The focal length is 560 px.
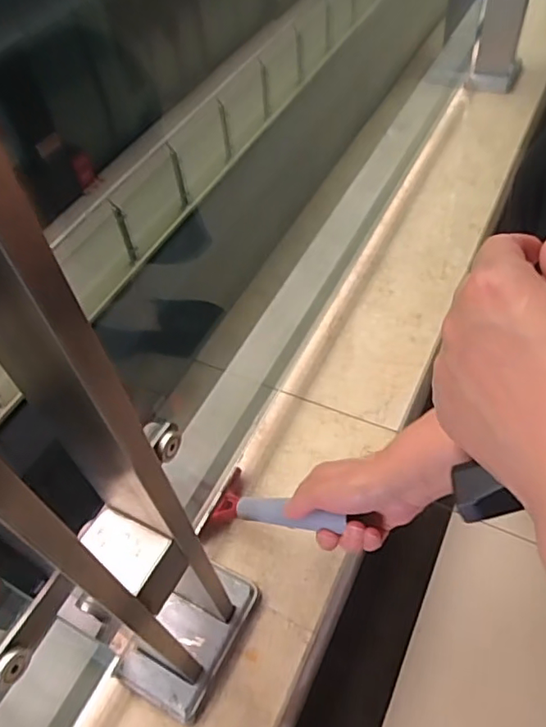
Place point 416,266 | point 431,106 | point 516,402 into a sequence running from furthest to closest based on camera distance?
point 431,106 > point 416,266 > point 516,402

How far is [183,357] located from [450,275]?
1.340 ft

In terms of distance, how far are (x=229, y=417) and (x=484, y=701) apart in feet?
1.32

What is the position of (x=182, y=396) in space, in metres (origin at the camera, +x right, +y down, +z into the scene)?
(-0.110, 0.040, 0.676)

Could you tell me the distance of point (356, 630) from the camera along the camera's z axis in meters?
0.74

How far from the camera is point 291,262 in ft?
2.63

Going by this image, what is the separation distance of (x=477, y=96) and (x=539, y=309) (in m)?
0.99

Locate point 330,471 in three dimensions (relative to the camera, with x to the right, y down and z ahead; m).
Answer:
(0.044, 0.083, 0.427)

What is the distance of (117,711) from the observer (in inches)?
18.80

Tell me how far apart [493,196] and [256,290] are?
38.6 centimetres

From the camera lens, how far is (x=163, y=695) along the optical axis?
466 millimetres

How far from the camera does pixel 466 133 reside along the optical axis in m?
0.95

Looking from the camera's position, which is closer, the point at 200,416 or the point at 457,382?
the point at 457,382

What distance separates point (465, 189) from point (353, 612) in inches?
25.36

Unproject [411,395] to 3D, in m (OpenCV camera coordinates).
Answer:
(0.162, 0.037, 0.648)

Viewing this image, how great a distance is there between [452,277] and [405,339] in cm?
12.8

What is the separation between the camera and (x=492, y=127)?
968 mm

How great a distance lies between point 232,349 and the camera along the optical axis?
0.71 metres

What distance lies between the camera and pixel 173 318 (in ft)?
2.74

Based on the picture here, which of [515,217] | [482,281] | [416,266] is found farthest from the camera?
[416,266]

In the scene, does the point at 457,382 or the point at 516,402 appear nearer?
the point at 516,402

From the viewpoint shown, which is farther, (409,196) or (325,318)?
(409,196)

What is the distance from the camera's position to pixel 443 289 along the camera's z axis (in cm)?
74.2
